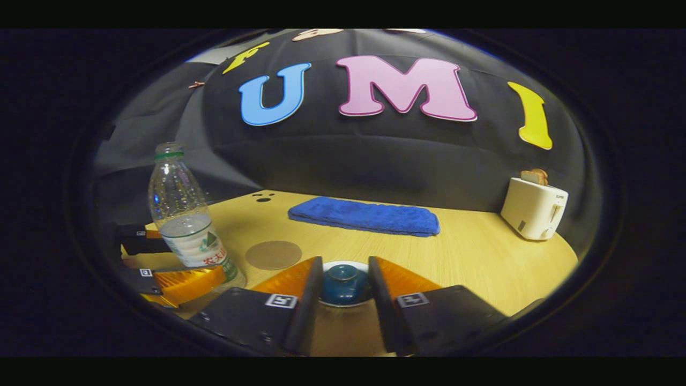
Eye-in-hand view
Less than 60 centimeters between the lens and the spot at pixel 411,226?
yes
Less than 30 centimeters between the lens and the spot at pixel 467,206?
no
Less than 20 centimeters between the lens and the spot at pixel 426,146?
no
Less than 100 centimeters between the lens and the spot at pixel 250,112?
yes
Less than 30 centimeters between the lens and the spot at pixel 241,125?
no
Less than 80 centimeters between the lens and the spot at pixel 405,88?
yes
